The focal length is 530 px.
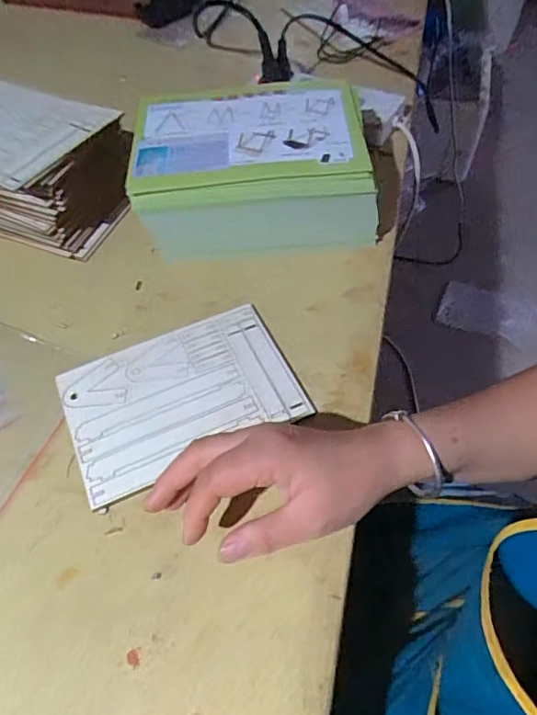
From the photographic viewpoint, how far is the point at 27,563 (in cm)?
37.0

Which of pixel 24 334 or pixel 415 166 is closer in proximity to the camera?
pixel 24 334

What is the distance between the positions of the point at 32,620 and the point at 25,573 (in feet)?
0.107

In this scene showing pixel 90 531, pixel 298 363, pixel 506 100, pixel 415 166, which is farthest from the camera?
pixel 506 100

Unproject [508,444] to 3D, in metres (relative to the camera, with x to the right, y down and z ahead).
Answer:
(0.169, 0.061, 0.376)

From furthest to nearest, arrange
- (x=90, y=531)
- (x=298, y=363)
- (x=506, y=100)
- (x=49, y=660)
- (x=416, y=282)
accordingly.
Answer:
1. (x=506, y=100)
2. (x=416, y=282)
3. (x=298, y=363)
4. (x=90, y=531)
5. (x=49, y=660)

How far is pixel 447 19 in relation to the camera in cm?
105.2

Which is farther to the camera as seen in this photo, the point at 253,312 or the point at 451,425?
the point at 253,312

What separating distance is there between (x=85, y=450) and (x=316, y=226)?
0.929ft

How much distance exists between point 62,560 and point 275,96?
440mm

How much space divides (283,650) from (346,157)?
0.386m

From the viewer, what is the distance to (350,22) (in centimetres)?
82.3

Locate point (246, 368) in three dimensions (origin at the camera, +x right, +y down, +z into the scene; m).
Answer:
(-0.018, 0.009, 0.447)

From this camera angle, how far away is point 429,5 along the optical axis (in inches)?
37.02

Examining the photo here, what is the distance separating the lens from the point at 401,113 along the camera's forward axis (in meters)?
0.632

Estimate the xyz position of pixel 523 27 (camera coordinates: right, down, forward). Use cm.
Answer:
(104.0, -134.7, 217.7)

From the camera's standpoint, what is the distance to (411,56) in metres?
0.772

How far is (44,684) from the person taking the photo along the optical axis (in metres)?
0.327

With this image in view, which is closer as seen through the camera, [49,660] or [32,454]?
[49,660]

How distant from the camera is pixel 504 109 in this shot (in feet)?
5.514

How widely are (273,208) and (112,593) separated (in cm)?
33.1

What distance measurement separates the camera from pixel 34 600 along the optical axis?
1.167 feet

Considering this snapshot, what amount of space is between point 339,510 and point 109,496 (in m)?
0.170
